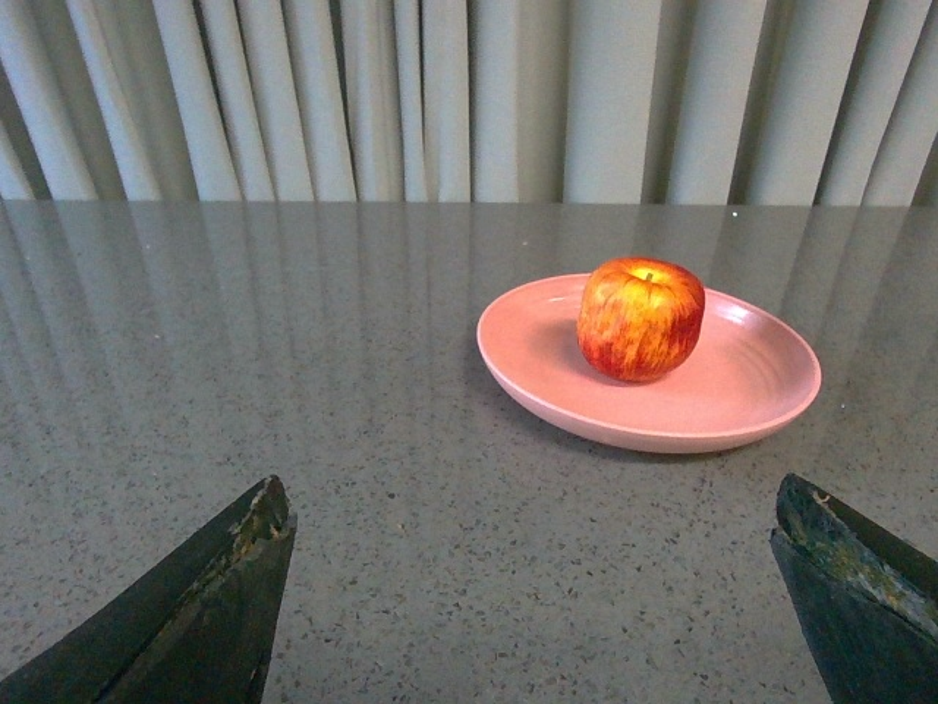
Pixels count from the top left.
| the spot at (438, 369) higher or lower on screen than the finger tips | Higher. |
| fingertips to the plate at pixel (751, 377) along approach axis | 8.5 inches. |
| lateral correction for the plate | Right. |
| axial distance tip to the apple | 7.8 inches. |
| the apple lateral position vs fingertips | 3.2 inches to the right. |
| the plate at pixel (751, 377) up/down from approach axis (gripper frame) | 4.4 inches down. |
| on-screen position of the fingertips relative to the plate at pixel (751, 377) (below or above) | Below. |
